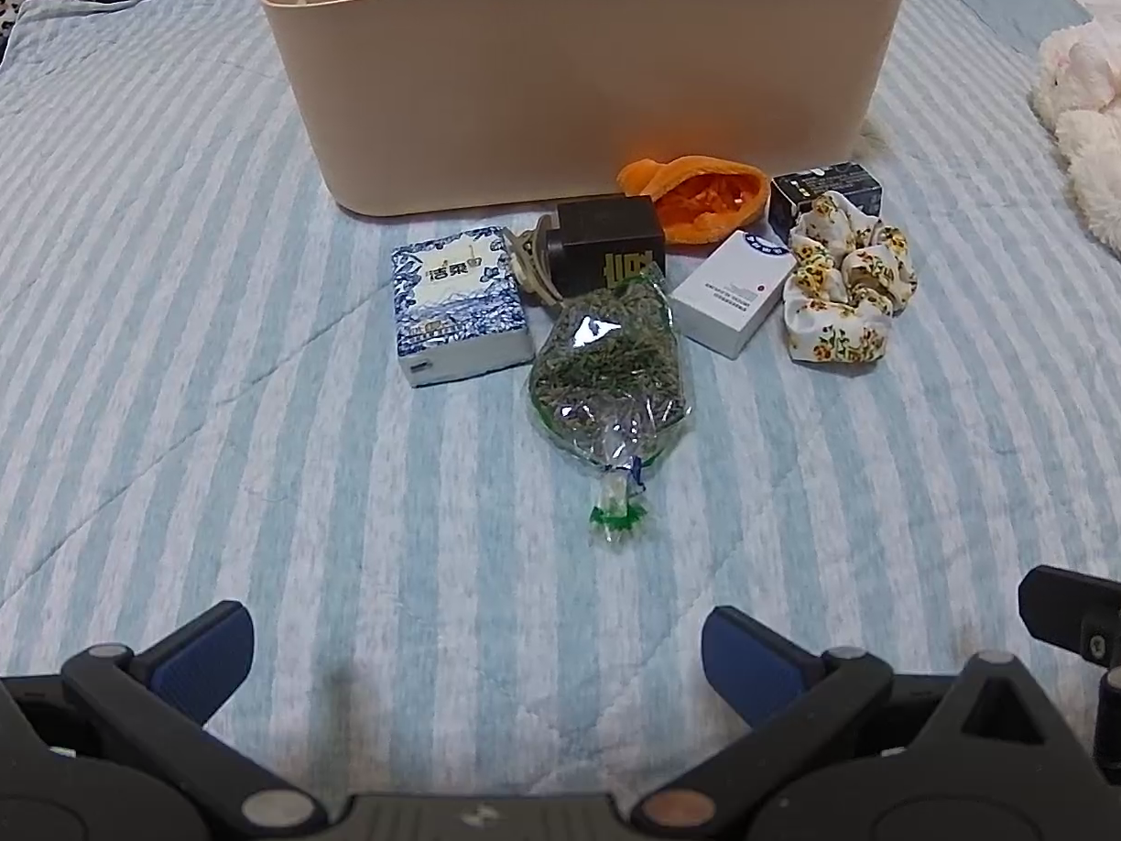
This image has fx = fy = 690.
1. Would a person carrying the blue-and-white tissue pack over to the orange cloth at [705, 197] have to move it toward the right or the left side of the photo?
right
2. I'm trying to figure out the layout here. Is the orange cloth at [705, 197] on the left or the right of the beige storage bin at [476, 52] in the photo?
right
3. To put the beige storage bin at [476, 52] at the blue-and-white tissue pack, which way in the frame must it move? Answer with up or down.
down
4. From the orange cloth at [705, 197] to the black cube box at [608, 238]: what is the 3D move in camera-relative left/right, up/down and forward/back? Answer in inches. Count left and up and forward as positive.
2.0, -1.3, -1.2
